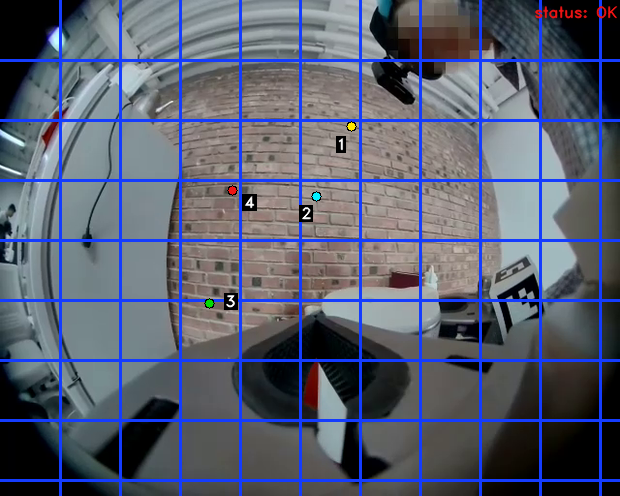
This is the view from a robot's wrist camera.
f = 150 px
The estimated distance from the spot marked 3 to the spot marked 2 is seven hundred four millimetres.
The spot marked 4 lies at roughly six hundred six millimetres from the camera.
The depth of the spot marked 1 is six hundred eighty-seven millimetres.
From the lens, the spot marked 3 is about five hundred seventy-three millimetres away.
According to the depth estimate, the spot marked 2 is six hundred forty-seven millimetres from the camera.
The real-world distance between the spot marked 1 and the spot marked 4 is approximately seven hundred thirty-five millimetres.
